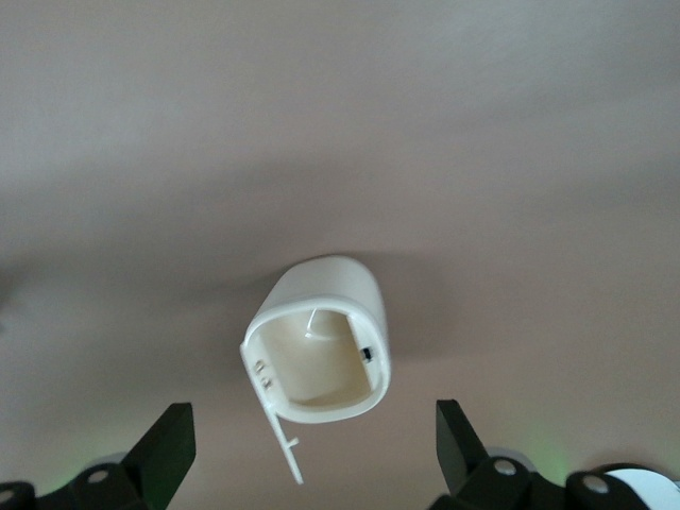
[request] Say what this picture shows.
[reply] A hollow white object with an open end and a thin flap along one side rests on a plain greyish-brown surface, with black gripper fingers at the bottom edge.
[request] Work out which of the surface at (623, 369) and the can @ (343, 282) is closer to the camera.
[reply] can @ (343, 282)
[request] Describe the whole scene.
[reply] A glossy white, hollow item with rounded corners sits on a plain greyish-brown surface, its open end facing the camera and a thin strip sticking out from its left side. Soft shadows fall across the surface around it. Two black gripper fingers with round metal fasteners reach in from the bottom corners, and part of something white shows at the lower right.
[request] Please report the distance between the lens and the surface at (608, 231). Use millimetres. Leave out the unit.
[reply] 444
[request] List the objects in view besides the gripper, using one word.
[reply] Container
